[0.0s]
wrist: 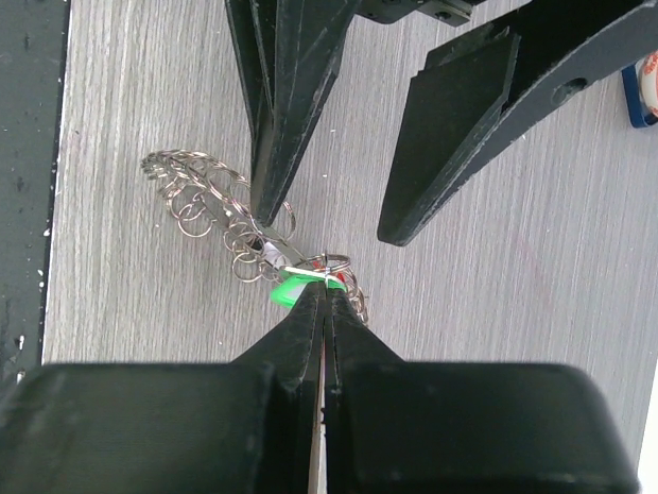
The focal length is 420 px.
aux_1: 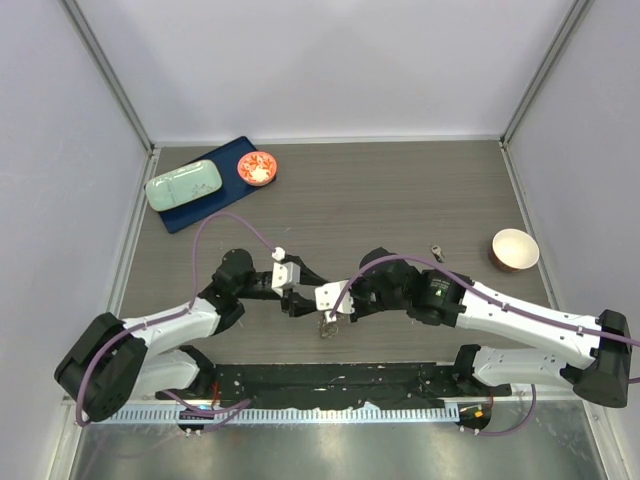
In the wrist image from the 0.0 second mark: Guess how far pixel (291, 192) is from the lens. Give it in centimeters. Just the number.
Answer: 30.5
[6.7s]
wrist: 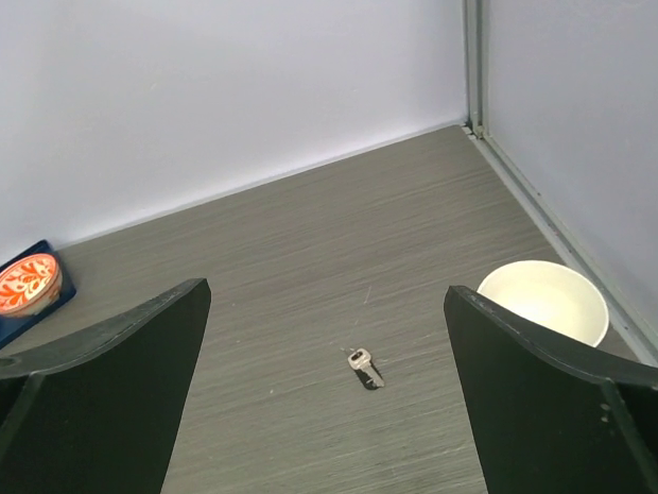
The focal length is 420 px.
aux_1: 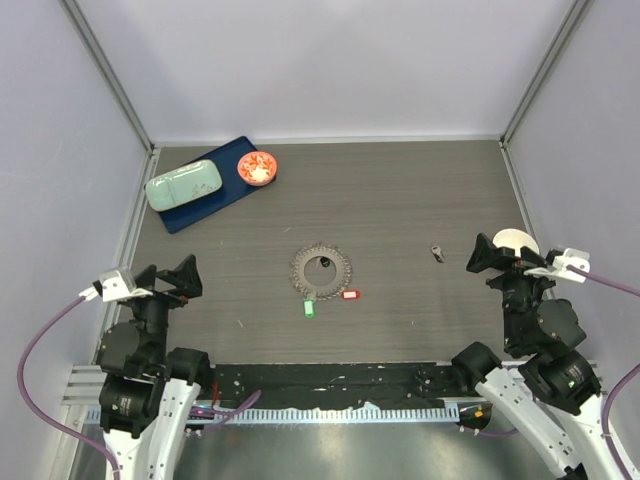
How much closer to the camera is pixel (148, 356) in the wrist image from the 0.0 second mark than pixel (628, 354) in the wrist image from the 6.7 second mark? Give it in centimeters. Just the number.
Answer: 12.4
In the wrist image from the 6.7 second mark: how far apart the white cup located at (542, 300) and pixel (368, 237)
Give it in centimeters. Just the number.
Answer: 25.3
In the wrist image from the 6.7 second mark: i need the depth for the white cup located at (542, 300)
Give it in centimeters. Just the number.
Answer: 41.8
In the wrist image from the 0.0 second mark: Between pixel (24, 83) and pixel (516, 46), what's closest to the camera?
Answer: pixel (516, 46)
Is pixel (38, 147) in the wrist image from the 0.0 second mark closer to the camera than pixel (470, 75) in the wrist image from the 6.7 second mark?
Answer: Yes.
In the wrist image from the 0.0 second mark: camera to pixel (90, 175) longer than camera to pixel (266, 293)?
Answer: No.
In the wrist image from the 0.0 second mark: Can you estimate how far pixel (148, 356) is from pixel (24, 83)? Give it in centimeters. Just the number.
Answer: 17.7
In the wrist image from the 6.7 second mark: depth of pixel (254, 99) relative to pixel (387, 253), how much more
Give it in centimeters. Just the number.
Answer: 11.7
